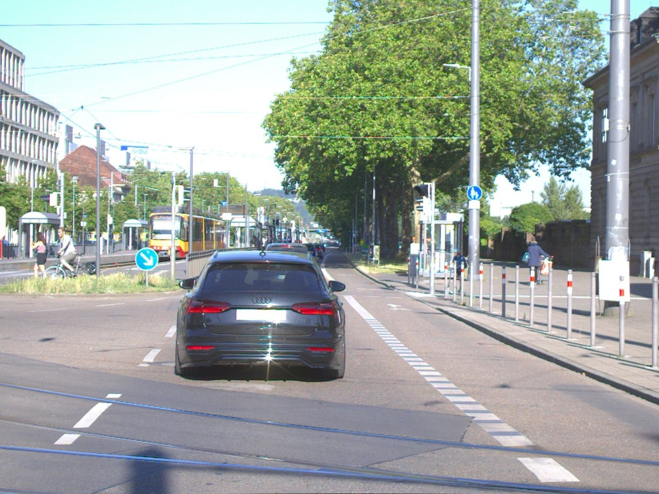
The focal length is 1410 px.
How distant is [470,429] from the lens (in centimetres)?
1146

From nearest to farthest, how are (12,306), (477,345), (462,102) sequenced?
(477,345), (12,306), (462,102)

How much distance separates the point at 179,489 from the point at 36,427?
3272mm

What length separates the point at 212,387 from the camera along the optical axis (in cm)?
1476

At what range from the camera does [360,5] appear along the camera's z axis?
7899 cm

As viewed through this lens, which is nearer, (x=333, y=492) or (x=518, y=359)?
(x=333, y=492)

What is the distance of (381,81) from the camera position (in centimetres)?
7281

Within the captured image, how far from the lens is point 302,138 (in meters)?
74.3

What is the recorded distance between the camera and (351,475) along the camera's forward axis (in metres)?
9.11

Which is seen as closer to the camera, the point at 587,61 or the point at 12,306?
the point at 12,306

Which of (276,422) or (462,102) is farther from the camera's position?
(462,102)

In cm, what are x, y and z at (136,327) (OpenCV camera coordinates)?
(-339, 141, 2491)

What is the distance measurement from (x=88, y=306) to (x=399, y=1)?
1894 inches

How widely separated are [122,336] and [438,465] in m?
13.6

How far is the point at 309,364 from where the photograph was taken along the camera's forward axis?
14429 mm

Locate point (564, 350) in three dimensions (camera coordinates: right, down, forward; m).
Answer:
(3.44, 1.51, 20.69)

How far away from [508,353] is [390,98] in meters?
51.3

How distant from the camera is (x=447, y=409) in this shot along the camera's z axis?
42.2 ft

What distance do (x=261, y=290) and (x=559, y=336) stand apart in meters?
10.2

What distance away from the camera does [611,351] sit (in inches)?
804

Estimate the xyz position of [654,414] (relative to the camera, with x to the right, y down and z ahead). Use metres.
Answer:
(2.96, 1.52, 12.86)

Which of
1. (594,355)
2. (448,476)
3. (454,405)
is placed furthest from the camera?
(594,355)

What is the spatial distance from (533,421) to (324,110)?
64.1m
